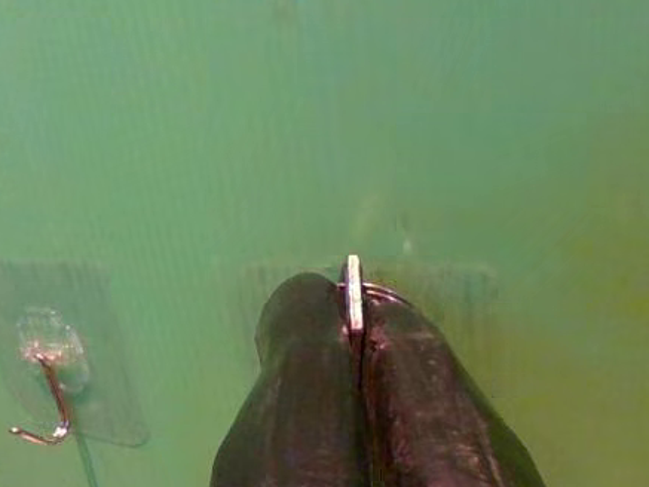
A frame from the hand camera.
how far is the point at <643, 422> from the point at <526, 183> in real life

Around 45 mm.

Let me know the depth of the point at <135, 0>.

The point at <135, 0> sits about 110 mm away.

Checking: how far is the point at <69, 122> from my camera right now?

Approximately 125 mm.

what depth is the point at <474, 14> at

Roughly 89 mm.

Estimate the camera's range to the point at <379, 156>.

101 mm from the camera.

